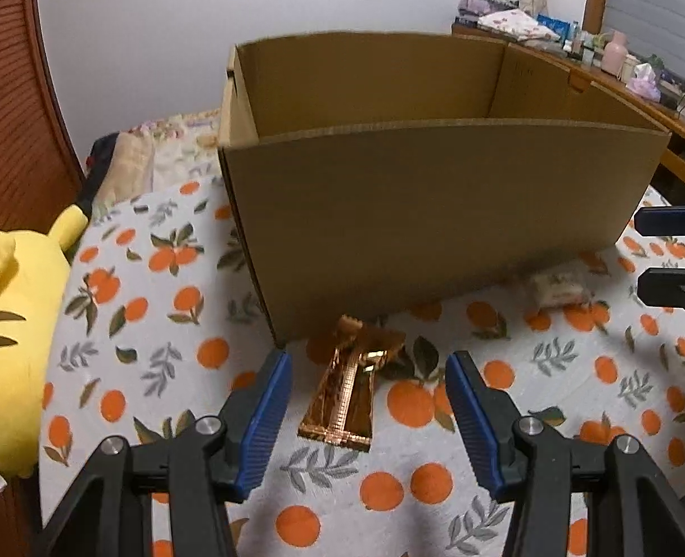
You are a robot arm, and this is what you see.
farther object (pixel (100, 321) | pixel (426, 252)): pixel (100, 321)
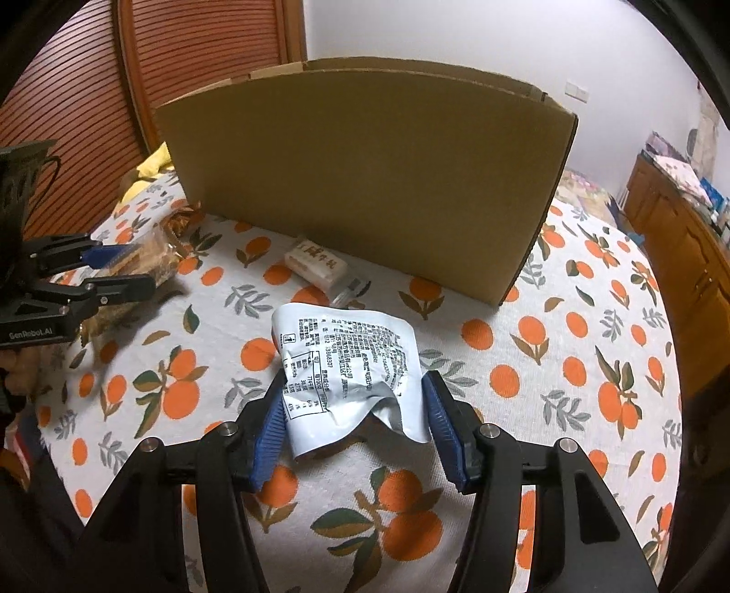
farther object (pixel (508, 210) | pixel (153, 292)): pixel (153, 292)
